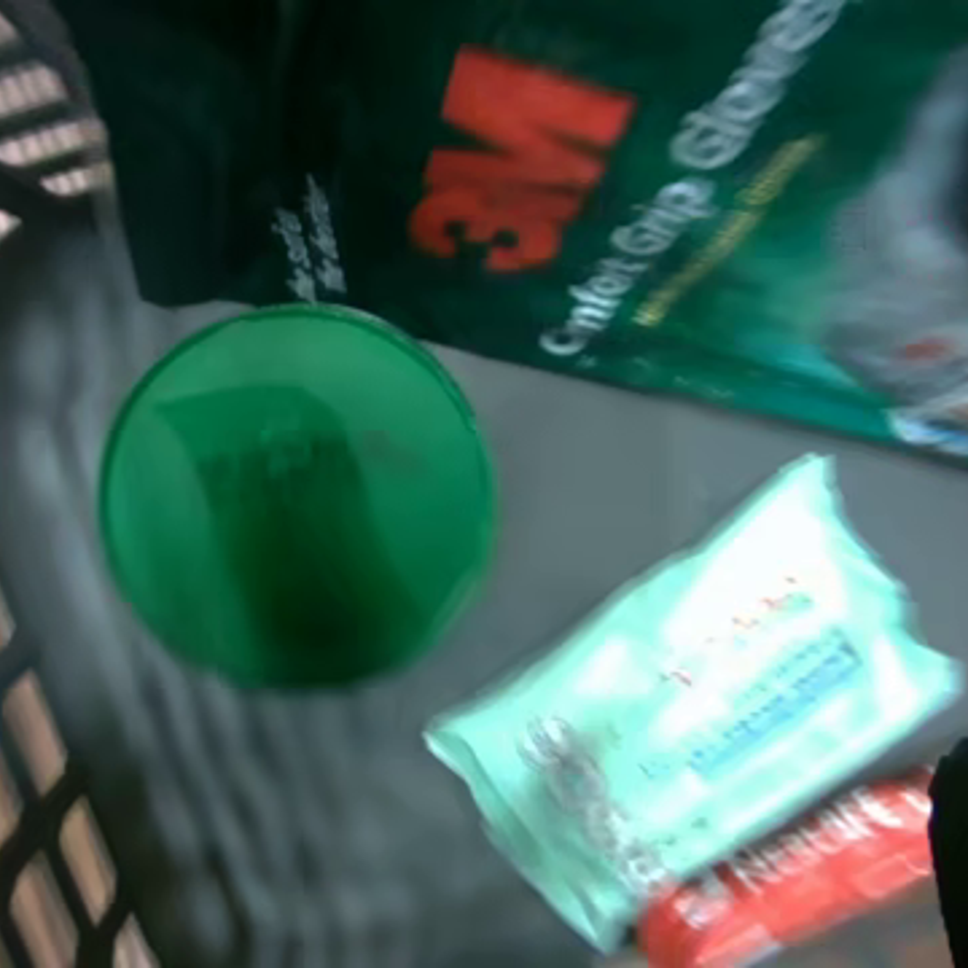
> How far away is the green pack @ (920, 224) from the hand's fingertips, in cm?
12.6
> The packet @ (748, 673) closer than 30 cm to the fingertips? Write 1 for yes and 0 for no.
1
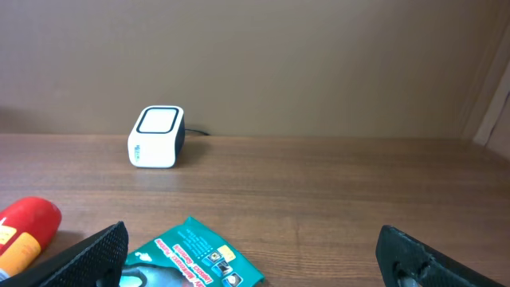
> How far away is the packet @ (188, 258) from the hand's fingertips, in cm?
22.1
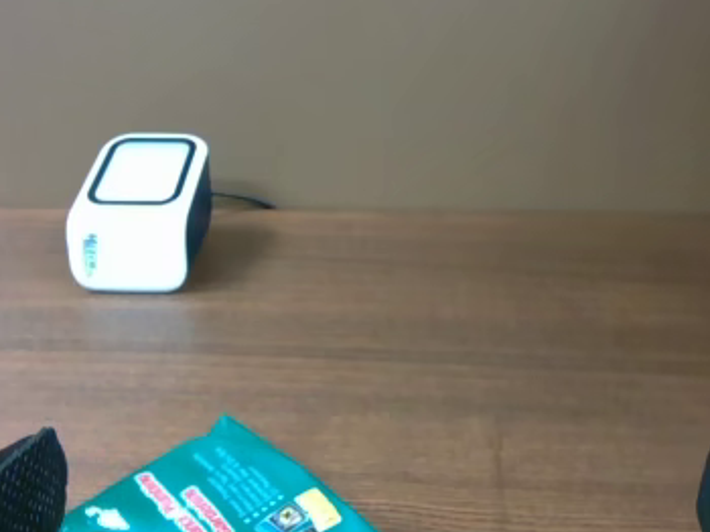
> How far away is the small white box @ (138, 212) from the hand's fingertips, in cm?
43.1
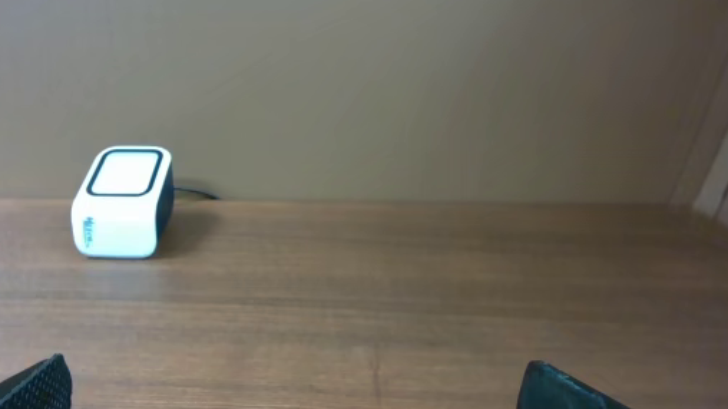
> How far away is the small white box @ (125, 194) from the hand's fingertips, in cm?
44.0
